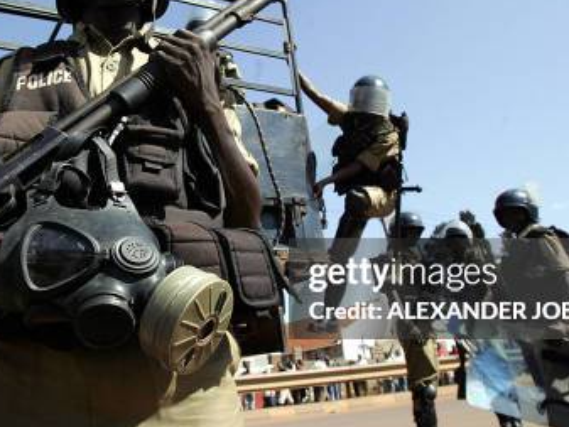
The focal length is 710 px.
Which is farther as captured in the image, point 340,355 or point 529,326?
point 340,355

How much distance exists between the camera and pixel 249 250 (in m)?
1.62

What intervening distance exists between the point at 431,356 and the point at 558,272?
4.90 feet

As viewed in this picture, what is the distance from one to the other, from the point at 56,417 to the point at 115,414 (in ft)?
0.40

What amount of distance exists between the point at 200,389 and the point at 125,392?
0.17 m

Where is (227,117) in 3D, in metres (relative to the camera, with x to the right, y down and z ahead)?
(-0.15, -0.26, 1.89)

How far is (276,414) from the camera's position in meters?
13.3

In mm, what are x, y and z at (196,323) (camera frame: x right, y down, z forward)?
(-158, 196, 1280)

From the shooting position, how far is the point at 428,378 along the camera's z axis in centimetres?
639

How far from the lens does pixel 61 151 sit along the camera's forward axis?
163 centimetres

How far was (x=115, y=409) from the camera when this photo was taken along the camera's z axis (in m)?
1.46

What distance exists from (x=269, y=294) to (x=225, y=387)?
23 centimetres

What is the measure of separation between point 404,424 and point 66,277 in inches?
380

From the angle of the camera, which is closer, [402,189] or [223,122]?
[223,122]

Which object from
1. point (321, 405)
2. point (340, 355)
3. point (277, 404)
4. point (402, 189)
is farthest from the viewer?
point (340, 355)

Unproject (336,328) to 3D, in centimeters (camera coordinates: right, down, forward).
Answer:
(52, 117, 753)

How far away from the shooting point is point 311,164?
4.63 m

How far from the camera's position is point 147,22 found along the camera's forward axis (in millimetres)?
2081

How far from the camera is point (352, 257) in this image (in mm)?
6782

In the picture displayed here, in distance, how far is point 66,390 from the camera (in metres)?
1.45

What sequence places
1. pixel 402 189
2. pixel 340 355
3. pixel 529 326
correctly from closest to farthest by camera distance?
1. pixel 529 326
2. pixel 402 189
3. pixel 340 355

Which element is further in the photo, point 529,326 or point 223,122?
point 529,326

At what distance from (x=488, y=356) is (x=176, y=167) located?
5469 millimetres
